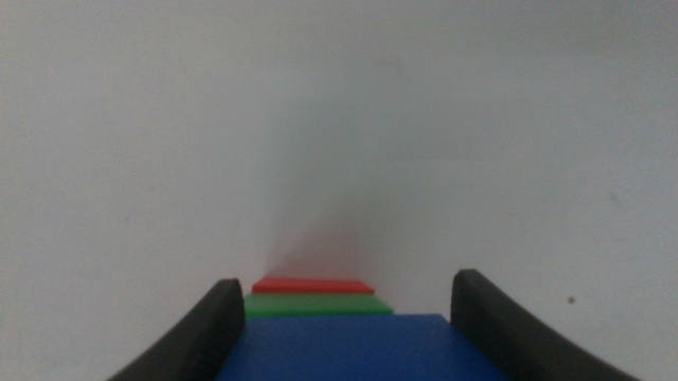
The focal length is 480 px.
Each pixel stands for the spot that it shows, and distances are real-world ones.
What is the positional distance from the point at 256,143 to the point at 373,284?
0.10 m

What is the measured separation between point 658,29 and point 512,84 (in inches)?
3.67

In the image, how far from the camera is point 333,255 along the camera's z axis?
24.7 cm

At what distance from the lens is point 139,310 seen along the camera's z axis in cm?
23.9

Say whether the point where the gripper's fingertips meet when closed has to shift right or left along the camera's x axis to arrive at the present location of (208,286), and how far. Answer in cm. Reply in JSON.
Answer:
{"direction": "left", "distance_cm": 7.2}

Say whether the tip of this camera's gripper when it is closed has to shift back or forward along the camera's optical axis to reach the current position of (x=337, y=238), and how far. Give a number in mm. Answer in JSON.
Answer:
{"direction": "forward", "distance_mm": 129}

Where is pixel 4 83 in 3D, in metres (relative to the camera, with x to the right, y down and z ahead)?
(-0.177, -0.057, 0.250)

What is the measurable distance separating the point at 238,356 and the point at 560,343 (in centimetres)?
6.4

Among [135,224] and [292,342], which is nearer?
[292,342]

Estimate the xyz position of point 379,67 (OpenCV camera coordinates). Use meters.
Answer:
(0.019, -0.069, 0.262)

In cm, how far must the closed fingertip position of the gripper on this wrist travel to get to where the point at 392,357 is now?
1.8

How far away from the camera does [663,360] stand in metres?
0.25

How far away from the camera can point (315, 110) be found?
10.10 inches

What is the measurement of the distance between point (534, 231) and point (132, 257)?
20.7 cm

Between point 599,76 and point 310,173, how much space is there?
168 millimetres

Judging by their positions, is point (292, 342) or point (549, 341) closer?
point (549, 341)

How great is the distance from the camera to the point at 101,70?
0.25 meters

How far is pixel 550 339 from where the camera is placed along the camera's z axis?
83 mm

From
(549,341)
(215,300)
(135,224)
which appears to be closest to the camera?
(549,341)

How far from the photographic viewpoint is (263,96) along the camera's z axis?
0.26 meters

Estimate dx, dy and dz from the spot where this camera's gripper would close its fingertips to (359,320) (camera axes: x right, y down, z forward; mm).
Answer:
(0, 5, 6)

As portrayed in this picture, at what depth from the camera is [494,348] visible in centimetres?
9.2

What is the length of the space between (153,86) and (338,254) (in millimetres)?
132

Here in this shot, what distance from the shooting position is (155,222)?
0.803 feet

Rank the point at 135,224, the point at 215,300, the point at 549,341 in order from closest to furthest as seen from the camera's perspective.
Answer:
the point at 549,341
the point at 215,300
the point at 135,224

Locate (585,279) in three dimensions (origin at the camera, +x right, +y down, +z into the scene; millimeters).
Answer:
(126, 46, 252)
